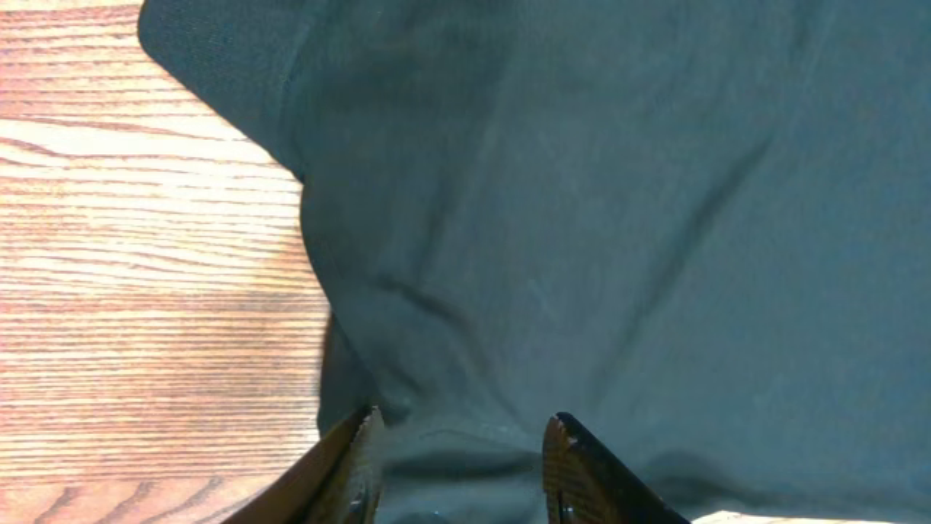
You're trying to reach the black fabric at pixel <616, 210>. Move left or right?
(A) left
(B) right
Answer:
B
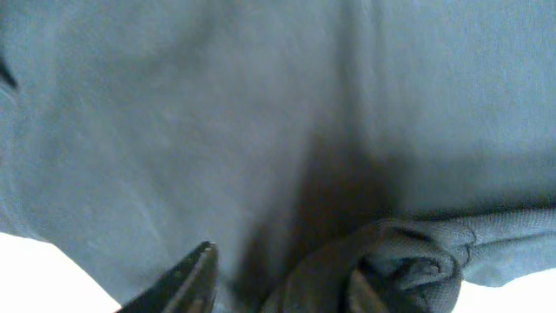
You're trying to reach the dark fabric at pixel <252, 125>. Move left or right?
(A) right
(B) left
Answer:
B
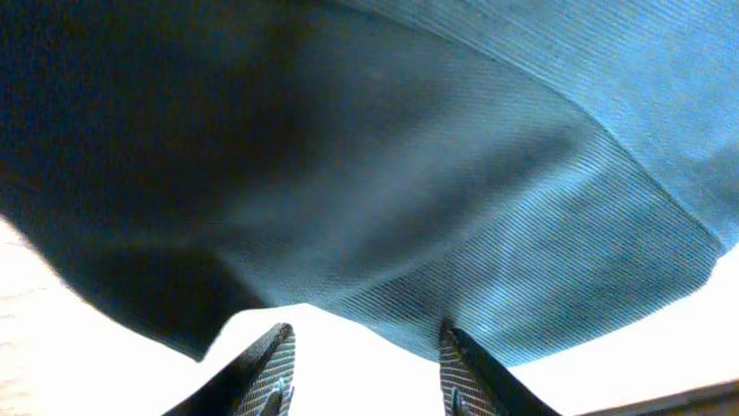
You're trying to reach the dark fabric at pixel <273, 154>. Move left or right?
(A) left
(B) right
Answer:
A
